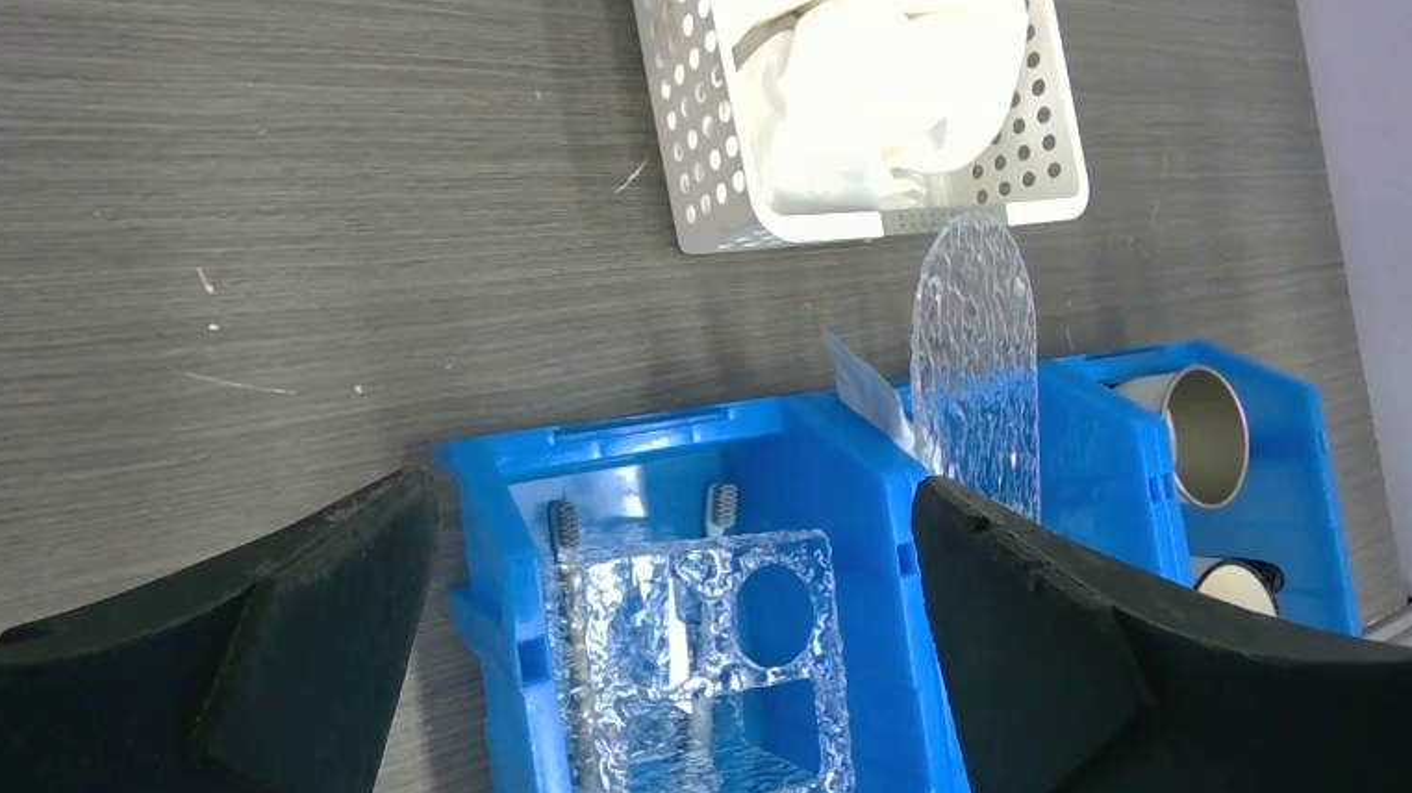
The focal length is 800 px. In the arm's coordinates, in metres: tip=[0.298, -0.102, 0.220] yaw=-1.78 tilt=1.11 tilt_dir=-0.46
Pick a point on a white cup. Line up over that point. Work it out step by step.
White cup: pixel (1196, 401)
Where the gripper would land: (512, 502)
Error right in the image: about 0.386 m
Error up in the image: about 0.063 m
Image right, in the arm's axes = (cos(yaw), sin(yaw)) = (cos(-1.78), sin(-1.78)) = (-0.208, -0.978)
Image up, in the arm's axes = (-sin(yaw), cos(yaw)) = (0.978, -0.208)
Move = error right * image right + error up * image up = 0.386 * (-0.208, -0.978) + 0.063 * (0.978, -0.208) = (-0.019, -0.391) m
Target = tip + move = (0.298, -0.102) + (-0.019, -0.391) = (0.279, -0.493) m
Distance to move = sqrt((-0.019)^2 + (-0.391)^2) = 0.391 m
Already lined up (within 0.02 m)? 0.391 >= 0.02, so no
